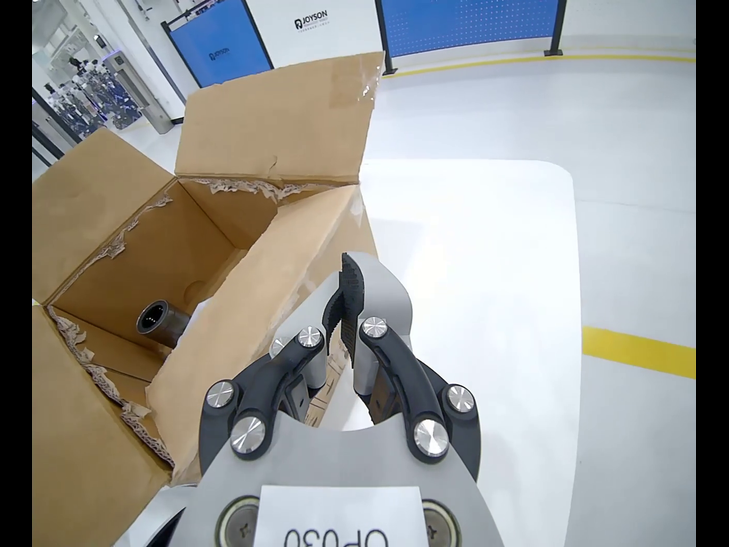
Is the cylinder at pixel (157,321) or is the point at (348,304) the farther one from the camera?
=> the cylinder at pixel (157,321)
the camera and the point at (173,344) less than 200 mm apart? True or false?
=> false
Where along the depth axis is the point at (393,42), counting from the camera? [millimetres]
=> 2201 mm
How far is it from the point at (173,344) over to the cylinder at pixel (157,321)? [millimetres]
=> 39 mm
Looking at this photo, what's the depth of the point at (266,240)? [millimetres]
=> 245 mm
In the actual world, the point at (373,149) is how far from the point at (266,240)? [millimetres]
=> 1742 mm
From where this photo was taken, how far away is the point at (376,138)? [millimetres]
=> 1818 mm
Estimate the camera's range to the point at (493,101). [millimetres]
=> 1610 mm
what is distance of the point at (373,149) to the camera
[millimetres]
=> 1750 mm
